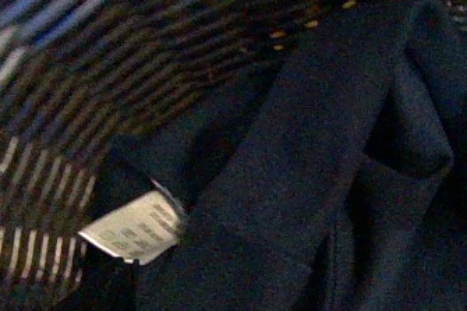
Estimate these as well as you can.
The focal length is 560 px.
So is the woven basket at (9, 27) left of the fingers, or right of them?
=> left
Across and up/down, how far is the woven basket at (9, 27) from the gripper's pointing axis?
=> left: 87 mm; up: 22 mm
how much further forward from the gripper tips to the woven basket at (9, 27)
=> about 69 mm
